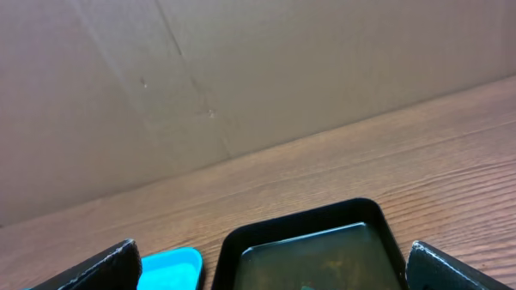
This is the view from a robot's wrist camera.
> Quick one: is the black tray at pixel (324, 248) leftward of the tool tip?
Nope
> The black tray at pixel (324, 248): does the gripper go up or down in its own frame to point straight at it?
Down
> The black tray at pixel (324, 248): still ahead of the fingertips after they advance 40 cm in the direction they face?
Nope
